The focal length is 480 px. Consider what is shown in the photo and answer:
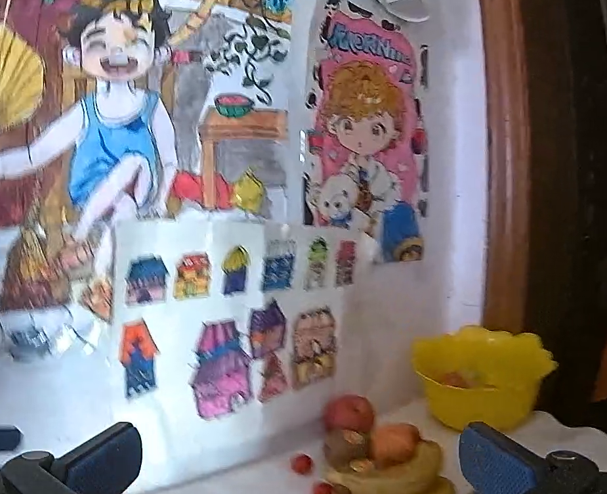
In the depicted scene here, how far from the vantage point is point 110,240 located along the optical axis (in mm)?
456

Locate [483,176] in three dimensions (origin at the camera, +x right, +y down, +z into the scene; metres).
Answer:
(0.303, -0.125, 0.787)

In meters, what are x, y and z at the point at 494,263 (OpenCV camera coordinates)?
(0.316, 0.021, 0.770)

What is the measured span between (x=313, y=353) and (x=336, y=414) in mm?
89

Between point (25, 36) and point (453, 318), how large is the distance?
0.774 metres

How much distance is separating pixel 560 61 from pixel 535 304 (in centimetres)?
47.1

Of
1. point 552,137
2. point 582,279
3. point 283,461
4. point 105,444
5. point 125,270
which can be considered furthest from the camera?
point 582,279

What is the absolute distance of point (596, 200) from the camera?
87.5 cm

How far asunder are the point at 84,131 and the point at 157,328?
21.7cm

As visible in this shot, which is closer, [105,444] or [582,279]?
[105,444]

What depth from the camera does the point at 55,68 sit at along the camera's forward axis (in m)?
0.404

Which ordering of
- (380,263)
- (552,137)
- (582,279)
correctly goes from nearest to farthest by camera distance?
(380,263) → (552,137) → (582,279)

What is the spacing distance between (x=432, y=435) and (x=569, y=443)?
21.0cm

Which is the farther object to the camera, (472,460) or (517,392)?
(517,392)

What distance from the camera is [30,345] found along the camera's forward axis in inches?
16.00

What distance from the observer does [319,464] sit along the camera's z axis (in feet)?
1.887

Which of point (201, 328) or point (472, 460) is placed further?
point (201, 328)

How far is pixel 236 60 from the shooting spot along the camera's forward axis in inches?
21.04

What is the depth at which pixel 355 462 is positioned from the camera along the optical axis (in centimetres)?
49.9

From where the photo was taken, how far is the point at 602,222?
34.90 inches

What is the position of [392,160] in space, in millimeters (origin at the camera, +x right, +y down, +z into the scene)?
(132, -131, 719)

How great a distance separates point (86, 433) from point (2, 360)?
119 millimetres

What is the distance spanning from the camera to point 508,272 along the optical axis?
0.751 m
